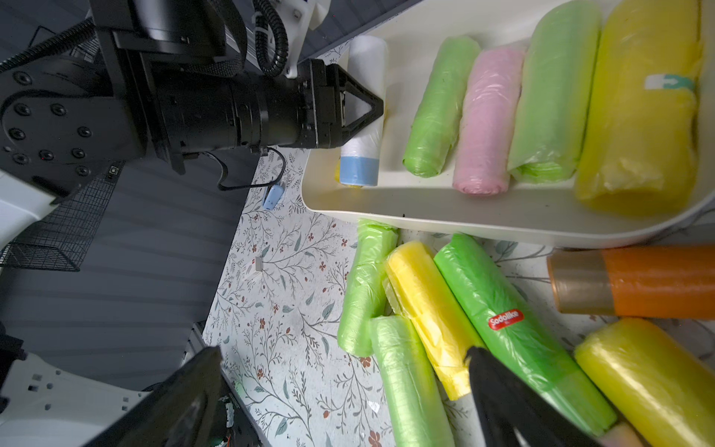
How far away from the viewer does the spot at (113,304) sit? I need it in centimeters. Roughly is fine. about 57 centimeters
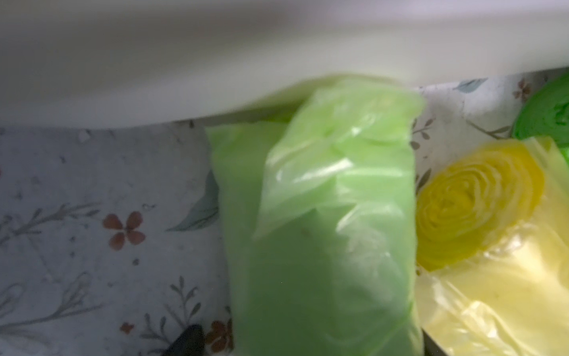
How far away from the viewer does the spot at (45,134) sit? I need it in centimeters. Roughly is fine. about 8 centimeters
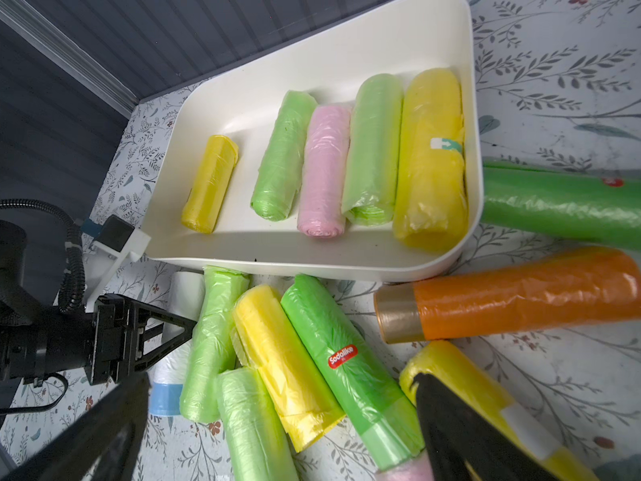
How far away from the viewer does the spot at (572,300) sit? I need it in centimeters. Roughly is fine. about 19 centimeters
